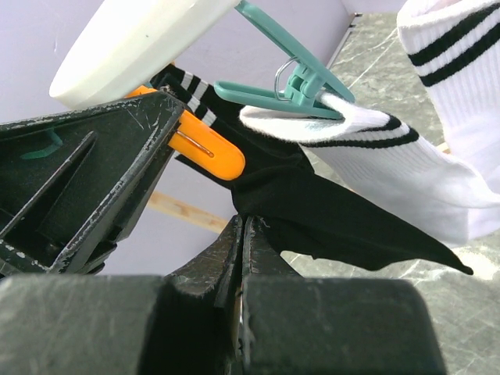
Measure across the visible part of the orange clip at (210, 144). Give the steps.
Actual size ≈ 1.6 cm
Opposite edges: (197, 164), (218, 133)
Size in the image = sqrt((218 - 197)^2 + (164 - 133)^2) = 37 px
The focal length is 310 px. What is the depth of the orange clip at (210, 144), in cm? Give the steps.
Distance = focal length * actual size / size in the image = 310 * 1.6 / 37 = 13.4 cm
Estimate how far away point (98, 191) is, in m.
0.111
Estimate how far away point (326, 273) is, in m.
0.526
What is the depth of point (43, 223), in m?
0.106
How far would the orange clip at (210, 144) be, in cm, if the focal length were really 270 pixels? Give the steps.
Distance = focal length * actual size / size in the image = 270 * 1.6 / 37 = 11.7 cm
